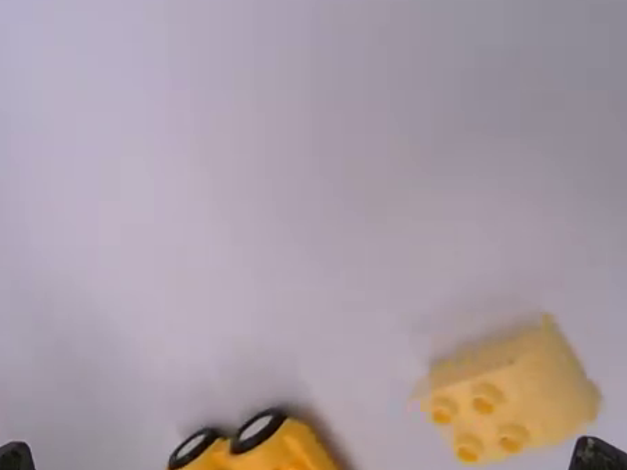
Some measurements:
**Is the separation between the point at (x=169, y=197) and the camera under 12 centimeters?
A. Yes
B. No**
B

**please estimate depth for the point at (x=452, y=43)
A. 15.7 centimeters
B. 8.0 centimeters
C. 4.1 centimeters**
A

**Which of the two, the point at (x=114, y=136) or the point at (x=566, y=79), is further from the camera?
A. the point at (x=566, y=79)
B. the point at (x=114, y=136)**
B

